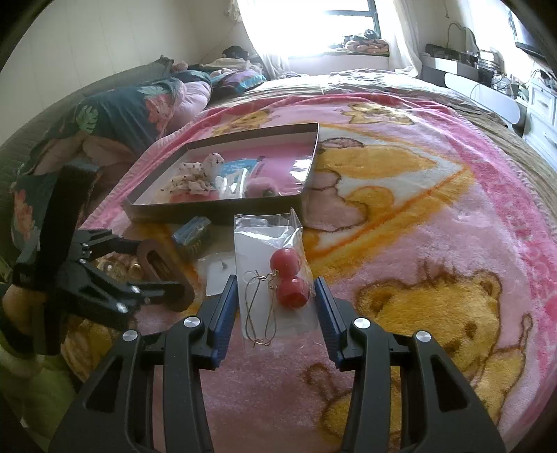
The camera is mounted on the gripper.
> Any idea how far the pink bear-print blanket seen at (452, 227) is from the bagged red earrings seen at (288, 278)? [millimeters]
201 millimeters
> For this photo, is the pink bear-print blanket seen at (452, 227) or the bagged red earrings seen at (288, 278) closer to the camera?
the bagged red earrings
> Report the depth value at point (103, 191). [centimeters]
53.9 centimeters
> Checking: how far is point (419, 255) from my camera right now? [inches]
6.5 inches
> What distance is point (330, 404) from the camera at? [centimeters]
9.9 centimeters
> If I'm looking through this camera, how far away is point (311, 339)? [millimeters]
133 millimeters
